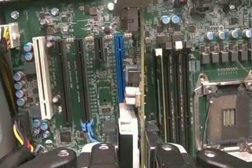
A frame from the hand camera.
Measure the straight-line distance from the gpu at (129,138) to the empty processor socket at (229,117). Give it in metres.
Roughly 0.184 metres.
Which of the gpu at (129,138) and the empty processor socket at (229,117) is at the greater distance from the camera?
It would be the empty processor socket.
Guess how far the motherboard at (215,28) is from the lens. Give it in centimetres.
About 25.6 centimetres from the camera.
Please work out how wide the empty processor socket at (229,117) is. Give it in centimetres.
I'd put it at 4.8 centimetres.
